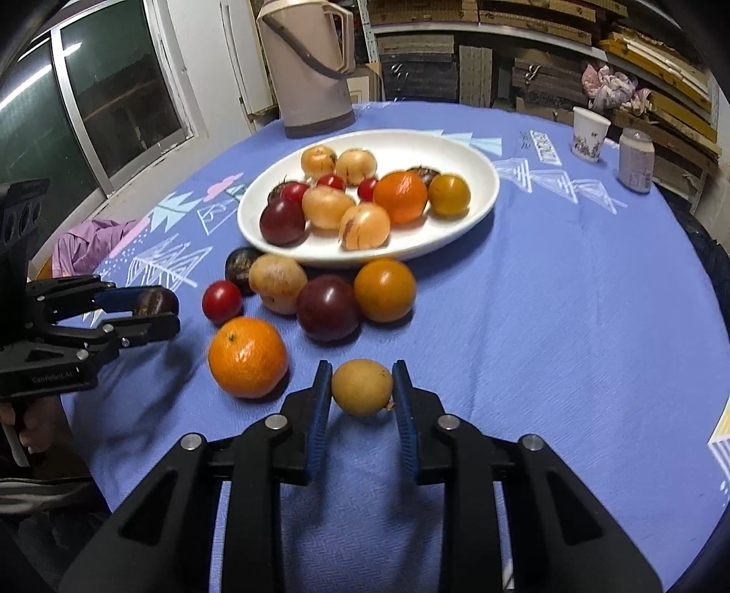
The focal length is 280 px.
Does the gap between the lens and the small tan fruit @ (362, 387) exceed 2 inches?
Yes.
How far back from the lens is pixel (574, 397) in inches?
4.8 inches.
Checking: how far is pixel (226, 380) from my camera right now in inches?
5.3 inches.
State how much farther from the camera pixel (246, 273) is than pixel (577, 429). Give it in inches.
3.9 inches.
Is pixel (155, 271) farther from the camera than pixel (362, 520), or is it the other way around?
Pixel (155, 271).
